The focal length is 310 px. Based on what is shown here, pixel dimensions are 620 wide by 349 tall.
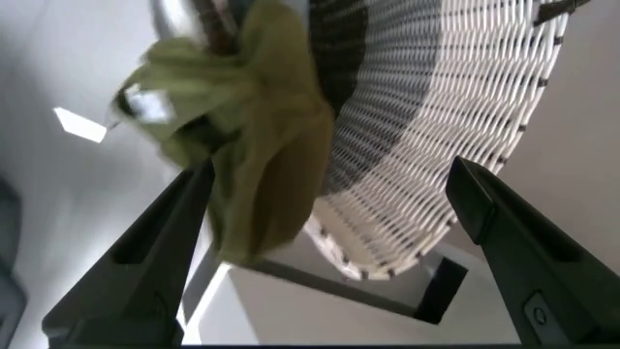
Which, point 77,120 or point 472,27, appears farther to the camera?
point 77,120

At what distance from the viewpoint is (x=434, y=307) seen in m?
1.023

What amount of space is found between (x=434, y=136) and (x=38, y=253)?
68.3cm

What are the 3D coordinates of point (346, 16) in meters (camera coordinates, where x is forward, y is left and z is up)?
(0.544, -0.066, 0.274)

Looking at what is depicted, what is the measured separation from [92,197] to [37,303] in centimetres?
22.3

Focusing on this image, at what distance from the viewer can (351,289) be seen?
3.030ft

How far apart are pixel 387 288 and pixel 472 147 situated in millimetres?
769

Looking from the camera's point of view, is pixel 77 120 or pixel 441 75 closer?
pixel 441 75

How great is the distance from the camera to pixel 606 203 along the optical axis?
2.185 feet

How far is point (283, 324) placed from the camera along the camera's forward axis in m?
0.589

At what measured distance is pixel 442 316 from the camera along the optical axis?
995 millimetres

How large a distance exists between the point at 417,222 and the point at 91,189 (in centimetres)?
55.9

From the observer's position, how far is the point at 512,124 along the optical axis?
0.317 meters

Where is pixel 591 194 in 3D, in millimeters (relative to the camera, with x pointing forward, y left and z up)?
(687, -626, -44)

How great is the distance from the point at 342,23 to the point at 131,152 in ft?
1.478

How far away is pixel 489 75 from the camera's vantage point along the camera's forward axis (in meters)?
0.343

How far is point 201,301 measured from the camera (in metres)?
0.619

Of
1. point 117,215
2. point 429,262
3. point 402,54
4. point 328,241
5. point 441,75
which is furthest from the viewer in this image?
point 429,262

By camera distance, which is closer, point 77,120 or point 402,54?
point 402,54

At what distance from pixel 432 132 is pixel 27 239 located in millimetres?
681

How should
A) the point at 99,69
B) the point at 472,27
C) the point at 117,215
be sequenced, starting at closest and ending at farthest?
the point at 472,27, the point at 99,69, the point at 117,215

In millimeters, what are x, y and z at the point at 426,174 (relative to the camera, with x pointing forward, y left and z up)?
(369, -139, 1)

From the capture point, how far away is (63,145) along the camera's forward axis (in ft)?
1.731
